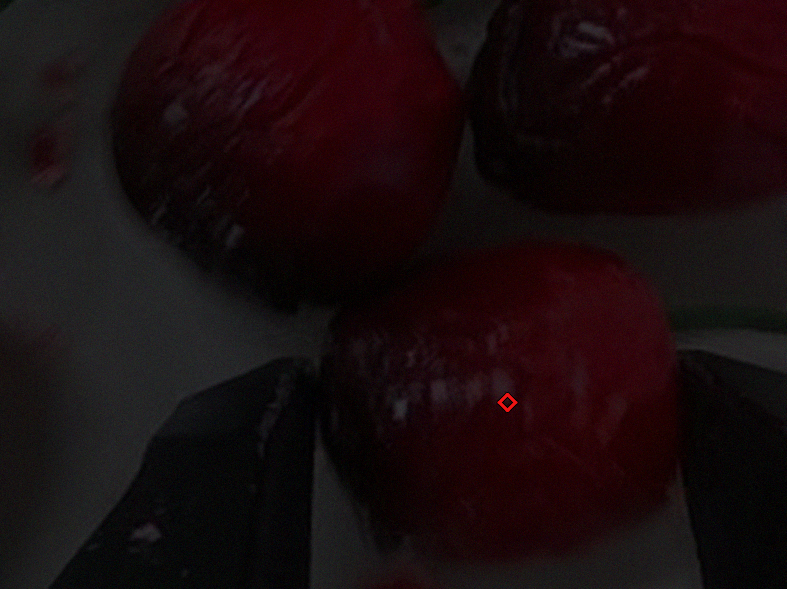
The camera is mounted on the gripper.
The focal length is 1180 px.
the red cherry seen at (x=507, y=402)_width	2.9cm
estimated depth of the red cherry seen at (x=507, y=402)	8.8cm
